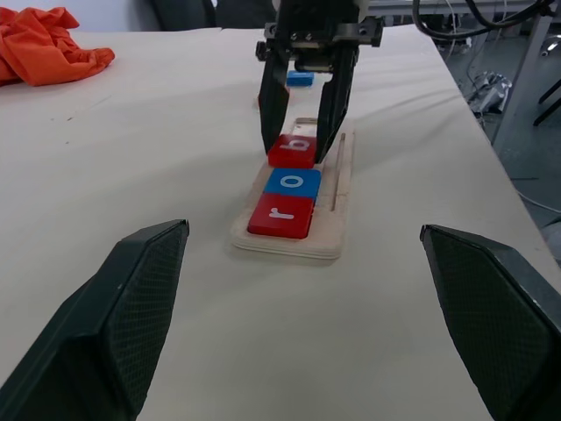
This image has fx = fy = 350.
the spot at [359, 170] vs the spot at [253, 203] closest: The spot at [253, 203]
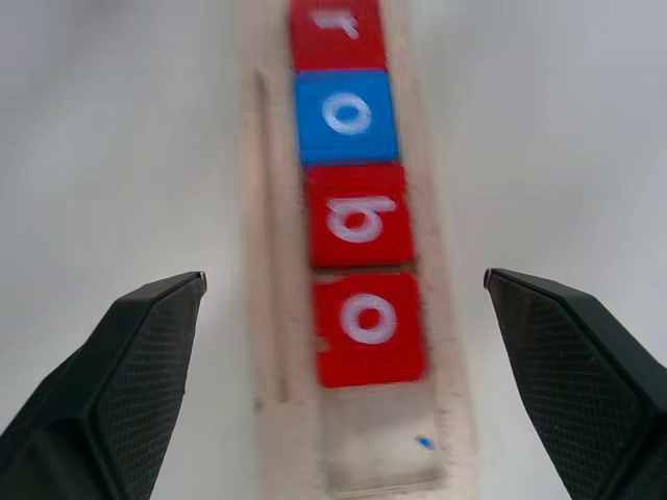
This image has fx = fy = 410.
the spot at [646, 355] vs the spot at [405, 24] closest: The spot at [646, 355]
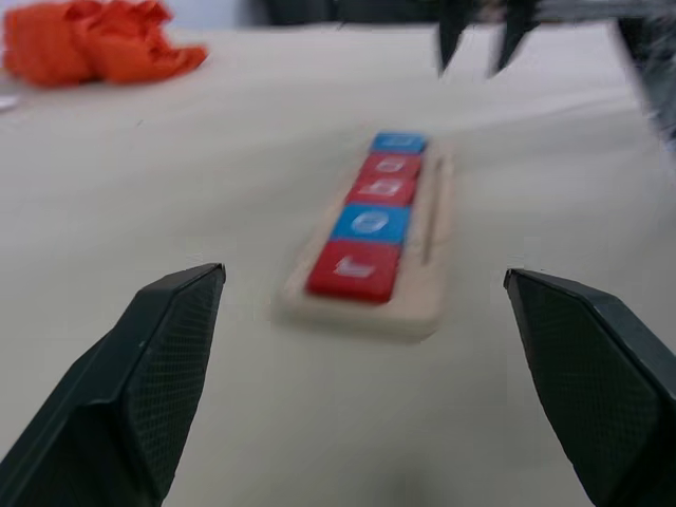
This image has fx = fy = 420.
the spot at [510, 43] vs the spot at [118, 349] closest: The spot at [118, 349]
